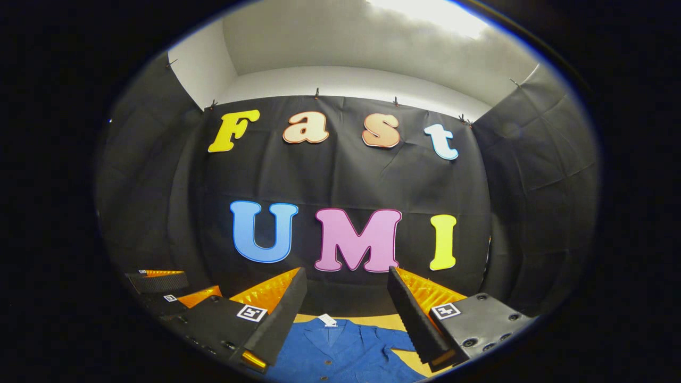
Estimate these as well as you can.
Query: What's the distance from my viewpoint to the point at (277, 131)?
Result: roughly 79.9 centimeters
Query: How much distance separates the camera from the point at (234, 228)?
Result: roughly 70.8 centimeters
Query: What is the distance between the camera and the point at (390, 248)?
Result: roughly 75.3 centimeters
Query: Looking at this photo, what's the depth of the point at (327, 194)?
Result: roughly 81.7 centimeters
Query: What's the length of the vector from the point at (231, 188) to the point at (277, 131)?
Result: roughly 41.2 centimeters
